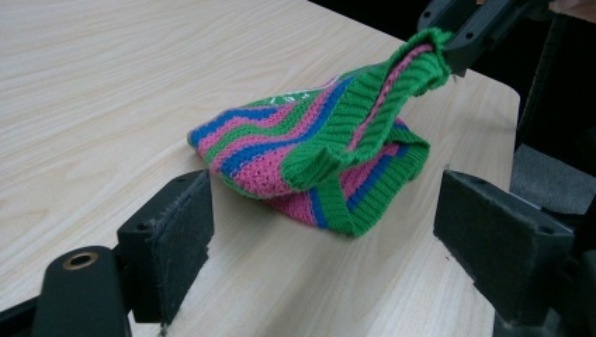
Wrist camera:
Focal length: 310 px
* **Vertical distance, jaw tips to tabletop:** 0.077 m
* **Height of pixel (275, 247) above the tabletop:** 0.000 m
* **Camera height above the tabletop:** 0.161 m
